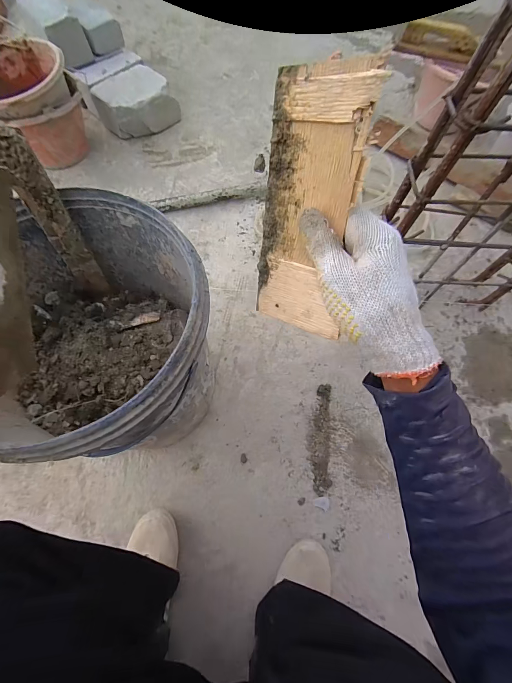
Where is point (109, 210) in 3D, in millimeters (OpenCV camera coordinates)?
(-188, -169, 391)

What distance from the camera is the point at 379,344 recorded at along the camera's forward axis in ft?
0.740

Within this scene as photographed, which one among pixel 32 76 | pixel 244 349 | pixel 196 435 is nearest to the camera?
pixel 196 435

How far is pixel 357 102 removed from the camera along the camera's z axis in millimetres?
211

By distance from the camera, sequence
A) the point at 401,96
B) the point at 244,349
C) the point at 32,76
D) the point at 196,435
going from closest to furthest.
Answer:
the point at 196,435 → the point at 244,349 → the point at 32,76 → the point at 401,96

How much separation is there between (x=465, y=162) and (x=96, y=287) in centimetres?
101.1

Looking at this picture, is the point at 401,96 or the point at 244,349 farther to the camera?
the point at 401,96

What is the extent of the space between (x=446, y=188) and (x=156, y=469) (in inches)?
42.67

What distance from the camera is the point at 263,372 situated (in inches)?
26.60

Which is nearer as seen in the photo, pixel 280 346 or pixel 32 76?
pixel 280 346

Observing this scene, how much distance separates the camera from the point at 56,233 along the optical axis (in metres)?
0.401

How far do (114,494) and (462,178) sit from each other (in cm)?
119.0

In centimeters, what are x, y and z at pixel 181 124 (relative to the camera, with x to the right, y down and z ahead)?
(-23.0, -67.3, 94.4)

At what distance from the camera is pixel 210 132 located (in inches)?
36.75

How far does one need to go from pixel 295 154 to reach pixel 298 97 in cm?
3.7

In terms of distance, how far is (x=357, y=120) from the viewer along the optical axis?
0.217 metres

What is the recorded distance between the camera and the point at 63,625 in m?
0.321

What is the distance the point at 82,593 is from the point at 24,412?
0.777 feet

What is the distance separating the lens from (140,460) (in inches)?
23.79

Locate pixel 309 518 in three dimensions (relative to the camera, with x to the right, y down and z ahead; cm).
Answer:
(10.0, 33.1, 57.1)

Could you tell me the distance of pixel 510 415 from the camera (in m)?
0.650

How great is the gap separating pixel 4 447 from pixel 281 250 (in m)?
0.300

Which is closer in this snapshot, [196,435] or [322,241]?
[322,241]
